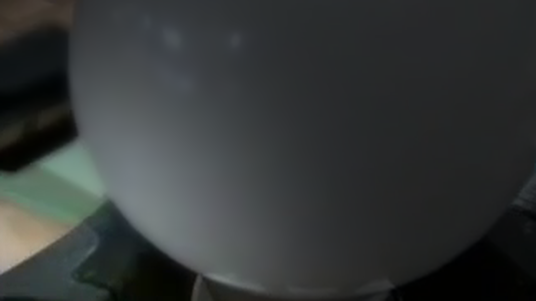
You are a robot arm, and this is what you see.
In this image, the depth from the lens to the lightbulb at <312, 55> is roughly 5.6 centimetres.
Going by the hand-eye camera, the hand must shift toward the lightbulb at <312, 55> up.
